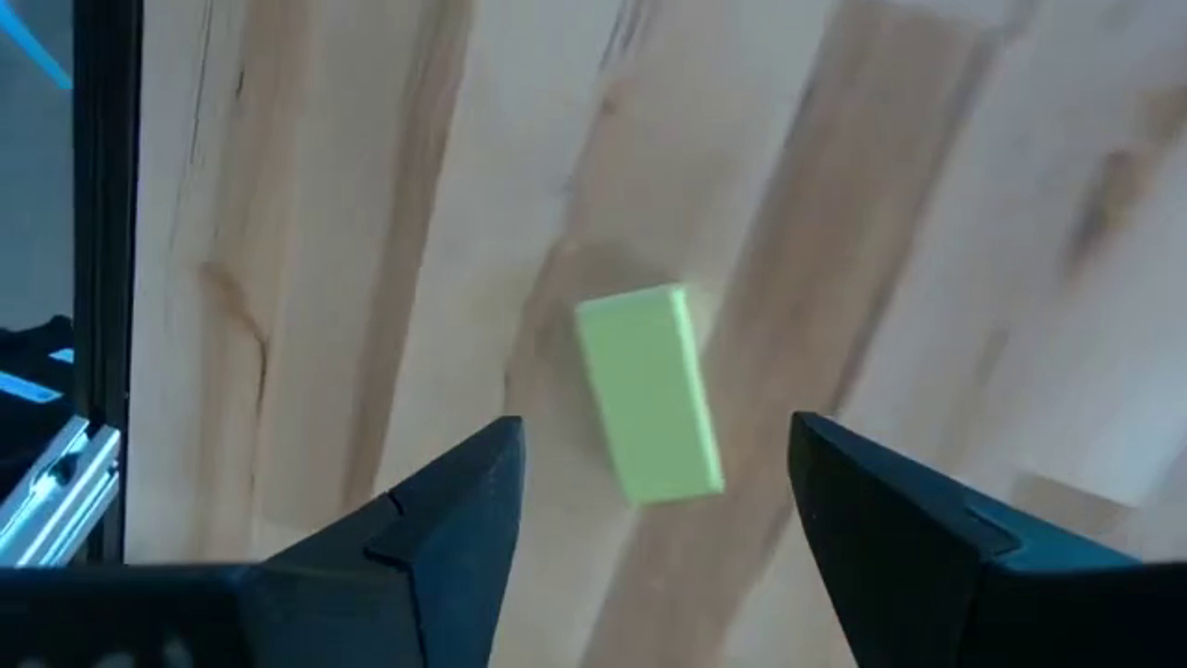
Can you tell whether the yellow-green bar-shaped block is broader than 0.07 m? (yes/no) No.
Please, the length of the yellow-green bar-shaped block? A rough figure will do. It comes to about 0.07 m.
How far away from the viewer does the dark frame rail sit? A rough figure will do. Roughly 0.20 m.
